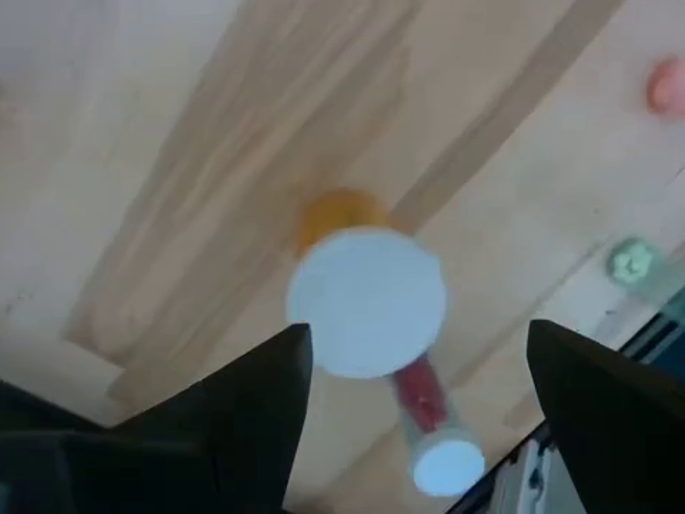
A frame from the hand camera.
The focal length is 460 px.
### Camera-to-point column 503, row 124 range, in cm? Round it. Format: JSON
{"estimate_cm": 18}

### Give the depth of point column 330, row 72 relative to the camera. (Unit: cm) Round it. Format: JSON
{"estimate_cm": 17}

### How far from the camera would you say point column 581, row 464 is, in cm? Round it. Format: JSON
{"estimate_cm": 8}

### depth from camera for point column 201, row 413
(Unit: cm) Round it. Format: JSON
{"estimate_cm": 7}

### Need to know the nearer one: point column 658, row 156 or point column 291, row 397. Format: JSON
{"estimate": "point column 291, row 397"}

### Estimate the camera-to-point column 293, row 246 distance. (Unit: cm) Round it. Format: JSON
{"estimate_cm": 19}

